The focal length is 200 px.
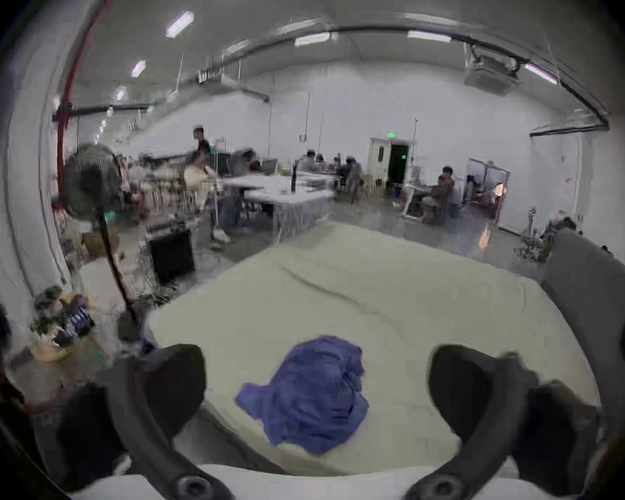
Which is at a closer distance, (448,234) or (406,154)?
(448,234)

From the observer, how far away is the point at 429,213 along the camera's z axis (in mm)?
3933

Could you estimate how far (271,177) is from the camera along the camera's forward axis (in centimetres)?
221.1

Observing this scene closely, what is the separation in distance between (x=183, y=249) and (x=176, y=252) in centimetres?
7.1

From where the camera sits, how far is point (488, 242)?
3.54 meters

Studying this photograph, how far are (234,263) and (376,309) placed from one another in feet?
4.98

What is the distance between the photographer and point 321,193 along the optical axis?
1467 millimetres

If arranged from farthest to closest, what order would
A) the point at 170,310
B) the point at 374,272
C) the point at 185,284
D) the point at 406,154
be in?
1. the point at 406,154
2. the point at 185,284
3. the point at 374,272
4. the point at 170,310

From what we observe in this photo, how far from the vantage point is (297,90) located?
21.511 feet

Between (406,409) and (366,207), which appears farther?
(366,207)

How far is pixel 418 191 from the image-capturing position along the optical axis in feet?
13.19

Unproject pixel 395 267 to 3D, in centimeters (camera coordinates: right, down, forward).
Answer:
(44.0, 9.4, 99.8)

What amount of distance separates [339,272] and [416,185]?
442.1 centimetres

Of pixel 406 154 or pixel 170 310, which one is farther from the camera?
pixel 406 154

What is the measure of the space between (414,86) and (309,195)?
7084 mm

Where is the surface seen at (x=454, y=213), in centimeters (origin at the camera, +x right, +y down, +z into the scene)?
(429.9, -111.0, 500.5)

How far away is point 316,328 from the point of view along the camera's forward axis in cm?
59.4

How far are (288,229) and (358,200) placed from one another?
4.36 m

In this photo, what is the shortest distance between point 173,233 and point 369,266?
4.764ft

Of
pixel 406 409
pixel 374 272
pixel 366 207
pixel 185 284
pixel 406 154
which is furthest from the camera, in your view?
pixel 406 154

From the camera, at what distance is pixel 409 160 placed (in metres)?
5.85

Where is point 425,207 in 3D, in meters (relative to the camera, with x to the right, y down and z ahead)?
(2.451, -0.926, 3.867)

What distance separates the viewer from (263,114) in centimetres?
757.3
